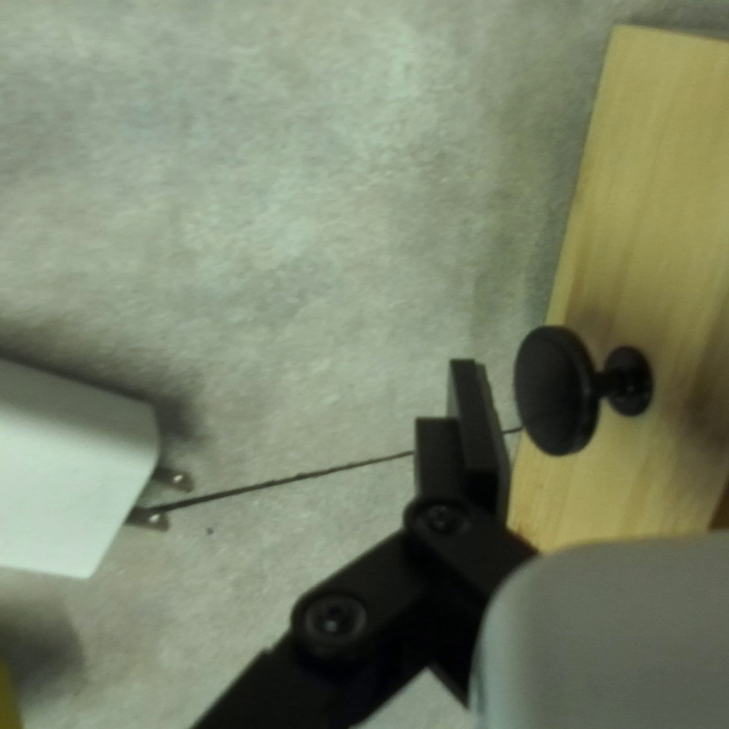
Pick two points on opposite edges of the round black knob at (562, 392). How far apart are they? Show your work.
True size ≈ 3.1 cm
Endpoints: (514, 378), (637, 414)
Apparent size = √((637 − 514)² + (414 − 378)²) = 128 px
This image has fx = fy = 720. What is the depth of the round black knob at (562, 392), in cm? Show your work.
Depth = focal length × true size / apparent size = 720 × 3.1 / 128 = 17.4 cm
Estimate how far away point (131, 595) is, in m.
0.203
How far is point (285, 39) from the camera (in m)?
0.150
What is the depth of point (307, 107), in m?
0.158
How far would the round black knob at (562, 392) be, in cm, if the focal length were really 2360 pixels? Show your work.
Depth = focal length × true size / apparent size = 2360 × 3.1 / 128 = 57.2 cm
